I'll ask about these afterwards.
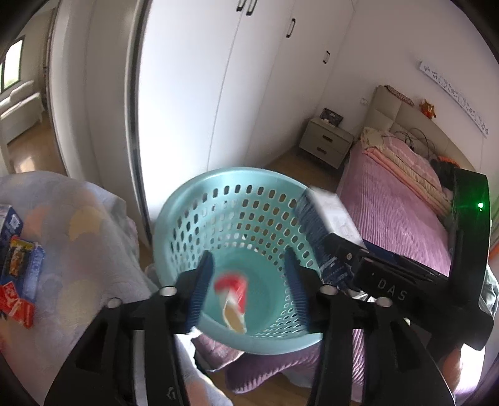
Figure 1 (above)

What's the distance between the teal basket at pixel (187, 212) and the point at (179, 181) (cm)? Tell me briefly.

Best guess: 53.2 cm.

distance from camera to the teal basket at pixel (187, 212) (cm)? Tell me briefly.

Somewhere near 25.6 cm.

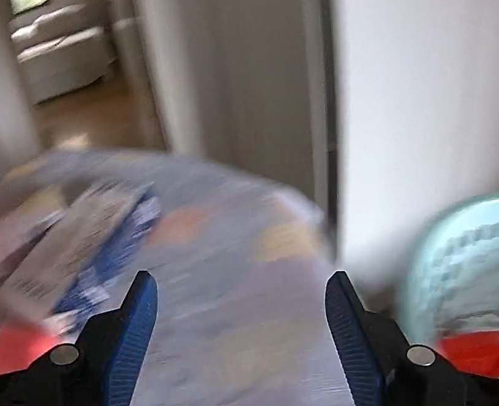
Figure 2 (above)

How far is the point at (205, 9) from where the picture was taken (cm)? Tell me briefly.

97.0 cm.

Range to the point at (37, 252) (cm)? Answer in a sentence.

Its depth is about 23.8 cm.

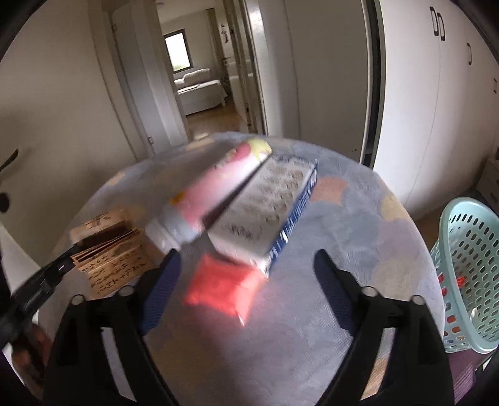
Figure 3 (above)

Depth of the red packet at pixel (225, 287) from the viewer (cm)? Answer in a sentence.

I'd say 13.6 cm.

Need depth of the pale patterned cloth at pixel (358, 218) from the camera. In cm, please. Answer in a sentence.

It's 18.2 cm away.

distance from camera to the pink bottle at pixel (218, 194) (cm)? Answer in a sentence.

It's about 19.5 cm away.

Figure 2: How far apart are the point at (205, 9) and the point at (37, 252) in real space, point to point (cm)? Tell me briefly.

Somewhere around 93.3 cm.

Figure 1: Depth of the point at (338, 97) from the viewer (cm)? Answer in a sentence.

That's 172.1 cm.

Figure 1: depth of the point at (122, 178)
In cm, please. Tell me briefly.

58.9 cm, roughly.

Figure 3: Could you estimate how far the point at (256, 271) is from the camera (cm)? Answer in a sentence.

That's 14.5 cm.

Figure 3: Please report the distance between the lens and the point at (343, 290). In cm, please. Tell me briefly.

Approximately 7.2 cm.

